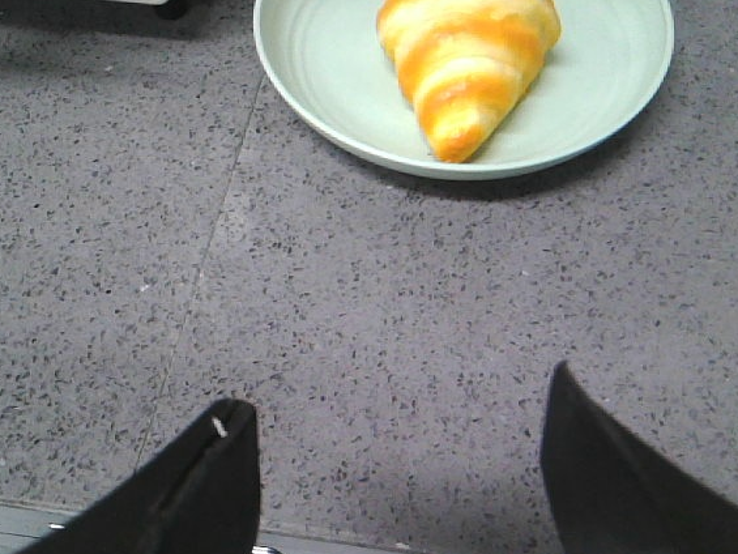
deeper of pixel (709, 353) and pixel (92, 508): Pixel (709, 353).
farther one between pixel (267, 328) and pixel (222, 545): Pixel (267, 328).
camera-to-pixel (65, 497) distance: 229mm.
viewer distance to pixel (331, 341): 253mm.
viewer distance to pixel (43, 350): 256mm.
